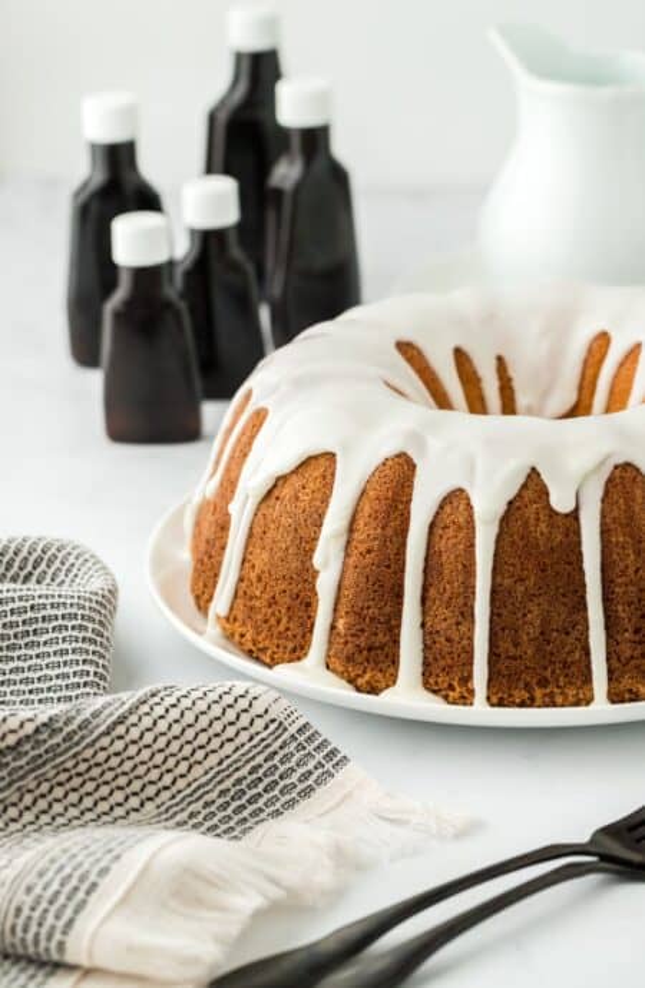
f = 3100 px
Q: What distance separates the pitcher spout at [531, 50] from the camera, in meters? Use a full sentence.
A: From the lens, the pitcher spout at [531, 50] is about 1.29 m away.
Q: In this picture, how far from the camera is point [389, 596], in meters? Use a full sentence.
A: From where the picture was taken, point [389, 596] is about 1.04 m away.
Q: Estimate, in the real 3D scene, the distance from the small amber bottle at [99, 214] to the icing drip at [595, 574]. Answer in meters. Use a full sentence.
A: The straight-line distance between the small amber bottle at [99, 214] and the icing drip at [595, 574] is 0.40 m.
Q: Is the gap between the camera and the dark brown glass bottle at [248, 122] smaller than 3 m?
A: yes
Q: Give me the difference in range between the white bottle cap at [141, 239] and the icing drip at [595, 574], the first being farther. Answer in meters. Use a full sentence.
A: Depth-wise, the white bottle cap at [141, 239] exceeds the icing drip at [595, 574] by 0.21 m.
